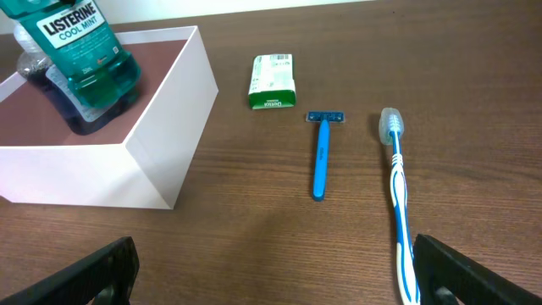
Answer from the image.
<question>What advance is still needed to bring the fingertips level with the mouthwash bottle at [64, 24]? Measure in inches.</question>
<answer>8.1 in.</answer>
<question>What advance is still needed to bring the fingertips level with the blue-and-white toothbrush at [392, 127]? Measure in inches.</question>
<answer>7.2 in.</answer>
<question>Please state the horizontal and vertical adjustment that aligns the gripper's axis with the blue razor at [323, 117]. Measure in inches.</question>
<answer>2.4 in to the right, 0.9 in down.</answer>
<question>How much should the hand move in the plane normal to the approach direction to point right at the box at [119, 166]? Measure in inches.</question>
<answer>4.6 in to the left, 1.1 in down.</answer>
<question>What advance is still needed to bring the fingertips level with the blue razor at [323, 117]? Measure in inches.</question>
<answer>9.0 in.</answer>
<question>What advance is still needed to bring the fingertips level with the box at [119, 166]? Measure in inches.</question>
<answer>4.6 in.</answer>
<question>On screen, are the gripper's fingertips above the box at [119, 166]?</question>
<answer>Nope.</answer>
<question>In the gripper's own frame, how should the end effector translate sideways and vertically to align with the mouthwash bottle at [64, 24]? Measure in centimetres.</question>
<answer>19.1 cm to the left, 7.4 cm up.</answer>
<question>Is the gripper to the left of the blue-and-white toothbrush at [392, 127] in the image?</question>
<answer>Yep.</answer>
